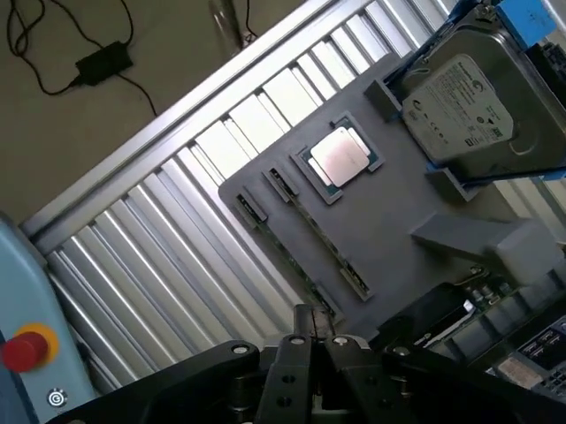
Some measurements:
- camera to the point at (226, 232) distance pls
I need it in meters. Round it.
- 0.33 meters
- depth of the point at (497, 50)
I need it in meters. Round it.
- 0.18 meters
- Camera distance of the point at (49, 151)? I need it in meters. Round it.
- 1.16 meters
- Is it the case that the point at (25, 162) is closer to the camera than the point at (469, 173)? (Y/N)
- N
